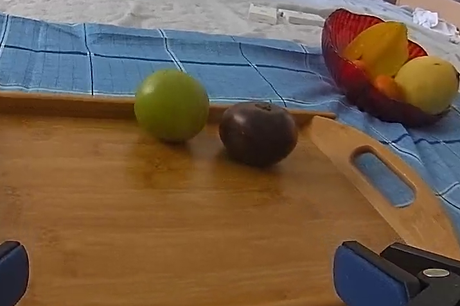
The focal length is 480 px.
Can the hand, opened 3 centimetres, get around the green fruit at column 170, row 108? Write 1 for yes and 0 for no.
0
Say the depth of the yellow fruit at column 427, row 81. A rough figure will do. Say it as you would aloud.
fifty-five centimetres
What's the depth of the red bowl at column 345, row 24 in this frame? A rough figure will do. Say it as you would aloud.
sixty-five centimetres
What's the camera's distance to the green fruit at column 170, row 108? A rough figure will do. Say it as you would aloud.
thirty-seven centimetres
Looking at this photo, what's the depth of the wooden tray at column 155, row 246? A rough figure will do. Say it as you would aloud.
twenty-eight centimetres
